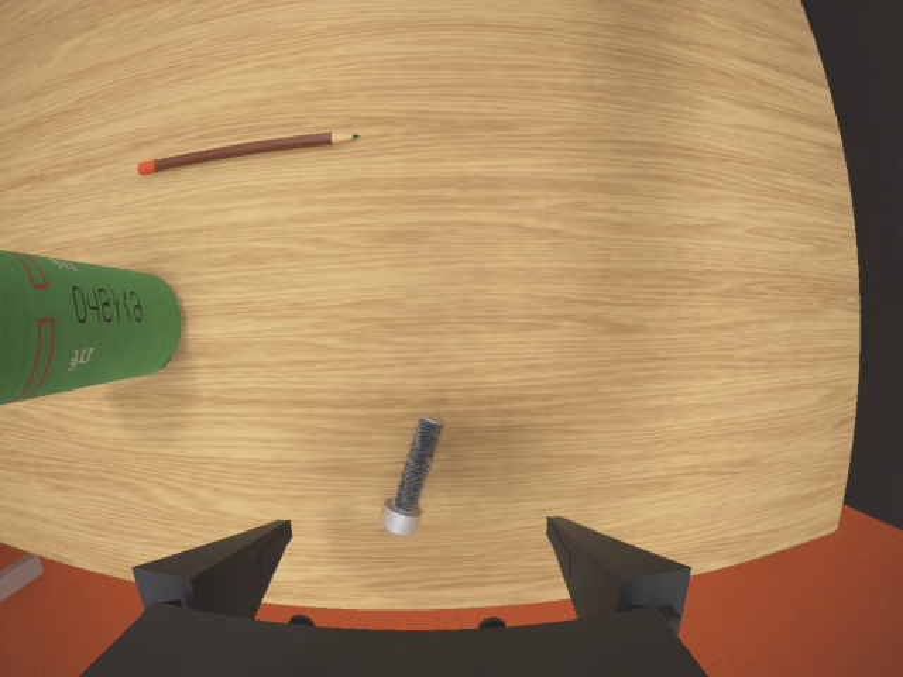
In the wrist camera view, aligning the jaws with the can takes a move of 12 centimetres left and 7 centimetres up.
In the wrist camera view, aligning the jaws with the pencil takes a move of 9 centimetres left and 15 centimetres up.
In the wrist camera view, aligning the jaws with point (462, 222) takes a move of 2 centimetres right and 11 centimetres up.
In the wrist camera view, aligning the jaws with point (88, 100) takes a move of 21 centimetres left and 21 centimetres up.
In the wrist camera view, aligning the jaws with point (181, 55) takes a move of 14 centimetres left and 22 centimetres up.
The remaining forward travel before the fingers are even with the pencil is 7 centimetres.
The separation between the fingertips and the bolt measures 7 centimetres.
